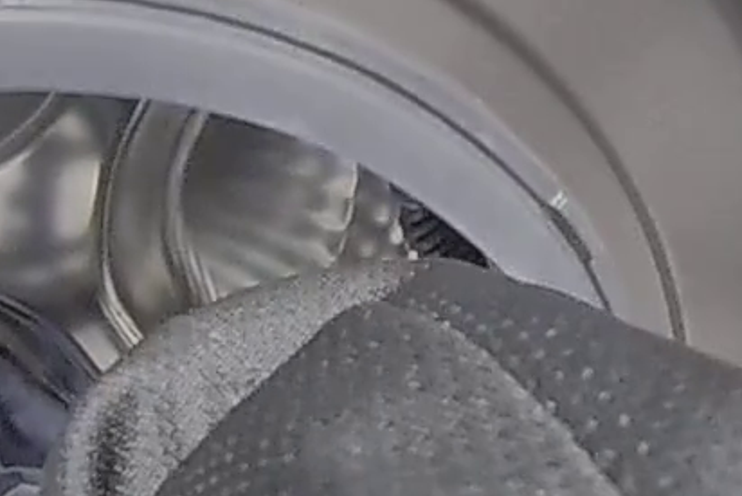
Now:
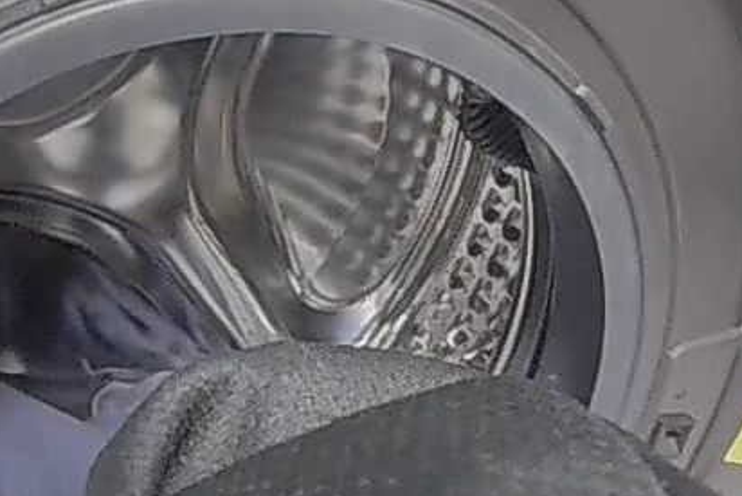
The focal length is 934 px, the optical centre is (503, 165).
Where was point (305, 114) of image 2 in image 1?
[253, 190]
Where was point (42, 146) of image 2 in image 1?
out of view
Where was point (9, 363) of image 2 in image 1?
out of view
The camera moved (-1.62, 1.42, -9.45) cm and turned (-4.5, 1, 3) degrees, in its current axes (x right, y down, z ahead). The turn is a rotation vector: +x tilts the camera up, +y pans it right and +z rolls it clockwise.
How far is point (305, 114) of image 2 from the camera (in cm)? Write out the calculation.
In image 1: (253, 190)
Lens distortion: small
With the camera's turn undone = (253, 190) rotated by (4.5, -1, -3) degrees = (235, 130)
Shift in x = 235 - 305 = -70 px
Pixels from centre = 235 - 503 = -268 px
Depth = (focal length * move right - pixels from centre * move ahead) / shift = (934 * (-1.62) - (-268) * (-9.45)) / (-70) = (-1513.08 - 2532.6) / (-70) = -4045.68 / (-70) = 57.8 cm
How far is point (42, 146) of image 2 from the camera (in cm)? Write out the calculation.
In image 1: out of view, so can't triangulate
Depth by eye ≈ 50.0 cm
